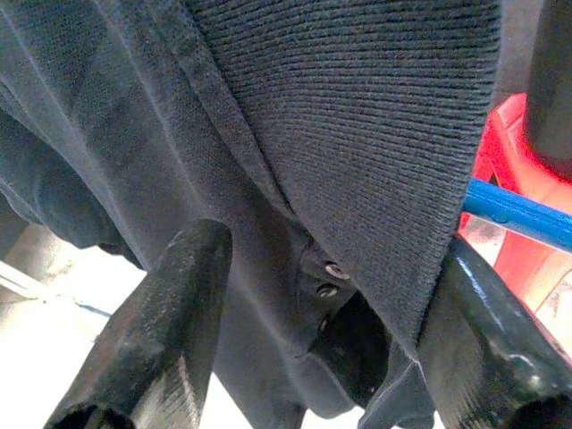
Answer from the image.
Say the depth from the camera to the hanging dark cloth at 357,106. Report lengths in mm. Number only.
71
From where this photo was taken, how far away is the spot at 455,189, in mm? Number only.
64
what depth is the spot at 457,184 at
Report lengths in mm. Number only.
64
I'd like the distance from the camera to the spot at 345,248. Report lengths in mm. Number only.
87
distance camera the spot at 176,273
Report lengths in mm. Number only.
70
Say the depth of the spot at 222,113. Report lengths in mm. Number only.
86
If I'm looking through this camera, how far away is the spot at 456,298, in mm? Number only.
67
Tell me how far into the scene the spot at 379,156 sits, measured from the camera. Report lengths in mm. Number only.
73
